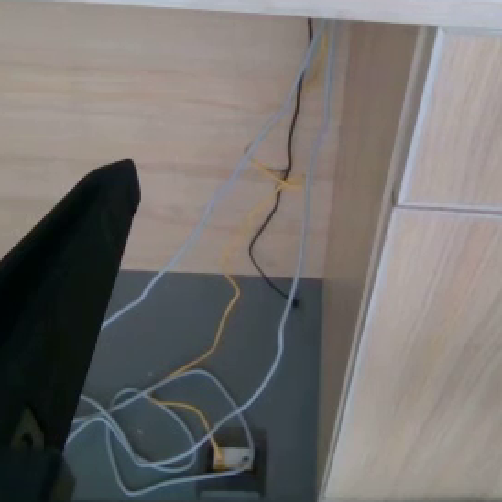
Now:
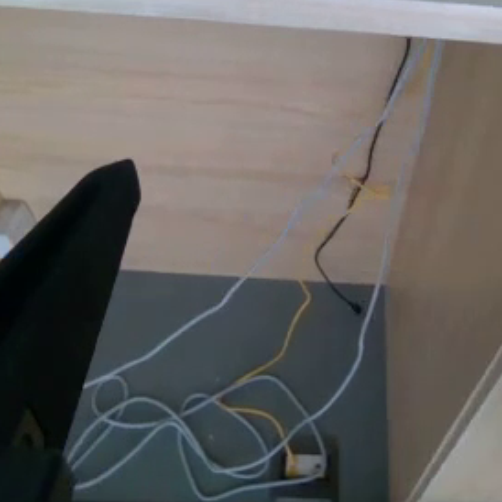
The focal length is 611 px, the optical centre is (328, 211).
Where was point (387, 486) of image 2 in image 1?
[314, 477]
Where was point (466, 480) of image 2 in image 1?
[363, 469]
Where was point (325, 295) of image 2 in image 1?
[256, 289]
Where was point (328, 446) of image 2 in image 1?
[257, 438]
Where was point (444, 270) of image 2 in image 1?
[340, 258]
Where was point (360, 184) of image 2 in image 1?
[282, 175]
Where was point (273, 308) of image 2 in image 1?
[202, 303]
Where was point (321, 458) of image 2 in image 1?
[249, 451]
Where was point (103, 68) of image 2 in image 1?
[13, 62]
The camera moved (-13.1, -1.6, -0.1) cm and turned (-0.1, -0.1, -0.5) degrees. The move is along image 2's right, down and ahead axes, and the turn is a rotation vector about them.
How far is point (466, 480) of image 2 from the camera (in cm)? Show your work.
Match in image 1: (363, 469)
Lens distortion: small
With the camera's turn undone = (363, 469) rotated by (0.1, 0.1, 0.5) degrees = (362, 468)
Parallax in x = 362 - 466 = -104 px
Pixels from centre = 362 - 328 = 34 px
Depth = (focal length * move right - pixels from centre * move ahead) / parallax = (611 * (-13.1) - 34 * (-0.1)) / (-104) = (-8004.1 - (-3.4)) / (-104) = -8000.7 / (-104) = 76.9 cm
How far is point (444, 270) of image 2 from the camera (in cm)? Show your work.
Match in image 1: (340, 258)
Lens distortion: small
With the camera's turn undone = (340, 258) rotated by (0.1, 0.1, 0.5) degrees = (341, 257)
Parallax in x = 341 - 444 = -103 px
Pixels from centre = 341 - 328 = 13 px
Depth = (focal length * move right - pixels from centre * move ahead) / parallax = (611 * (-13.1) - 13 * (-0.1)) / (-103) = (-8004.1 - (-1.3)) / (-103) = -8002.8 / (-103) = 77.7 cm
